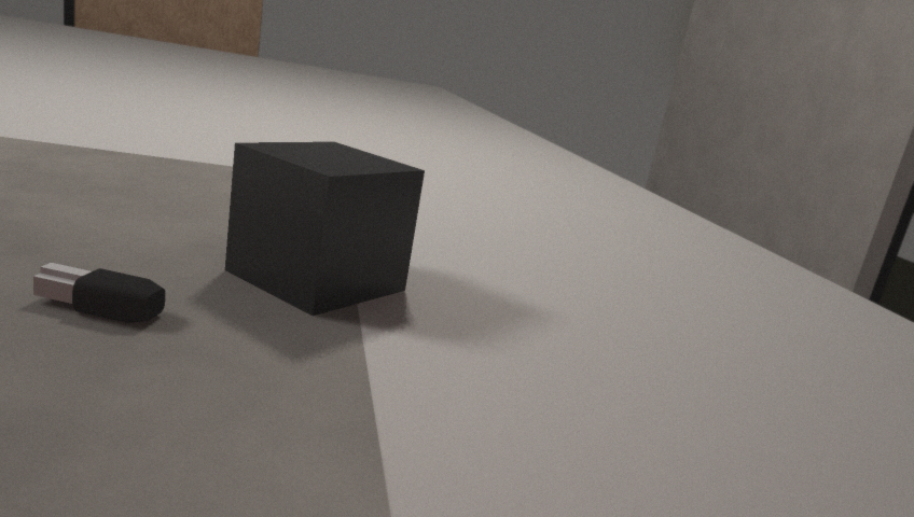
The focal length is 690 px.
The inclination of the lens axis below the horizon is 17°.
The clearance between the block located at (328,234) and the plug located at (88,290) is 1.7 inches.
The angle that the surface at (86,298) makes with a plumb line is 1°.
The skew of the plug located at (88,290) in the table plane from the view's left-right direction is 8°.
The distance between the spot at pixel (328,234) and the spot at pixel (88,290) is 3.1 inches.
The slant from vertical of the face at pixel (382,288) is 0°.
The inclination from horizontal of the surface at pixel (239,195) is 90°.
